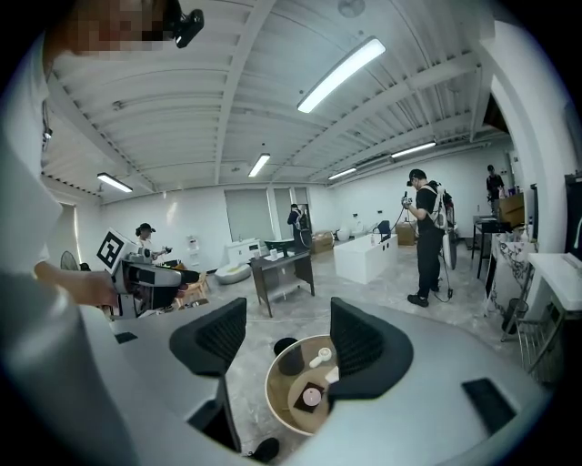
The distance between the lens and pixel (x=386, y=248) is 240cm.
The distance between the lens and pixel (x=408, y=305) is 126cm.
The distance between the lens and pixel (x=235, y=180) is 425cm.
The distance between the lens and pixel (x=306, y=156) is 311cm.
